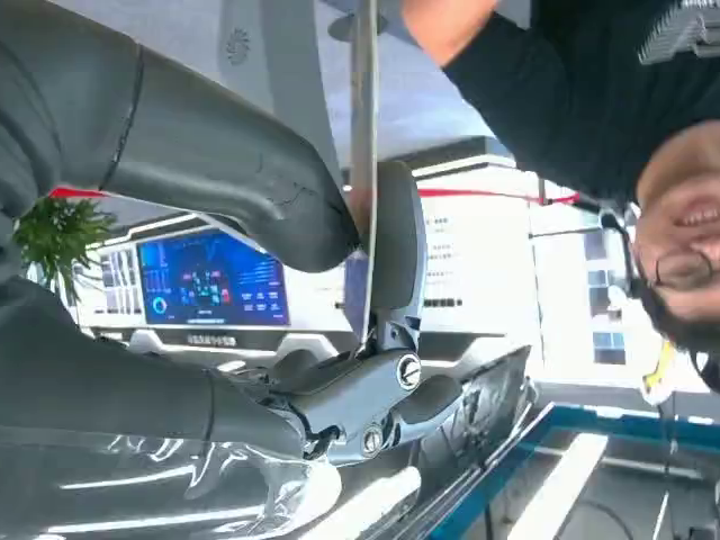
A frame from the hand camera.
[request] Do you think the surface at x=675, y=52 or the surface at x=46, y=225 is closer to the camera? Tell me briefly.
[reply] The surface at x=675, y=52, I think.
